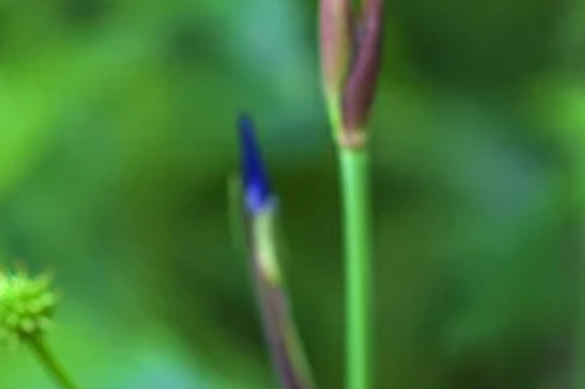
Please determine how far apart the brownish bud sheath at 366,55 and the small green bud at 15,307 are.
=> 7.6 centimetres
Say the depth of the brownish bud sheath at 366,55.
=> 40.0 centimetres
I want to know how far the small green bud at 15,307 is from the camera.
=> 40.5 centimetres
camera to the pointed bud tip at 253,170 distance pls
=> 41.6 centimetres
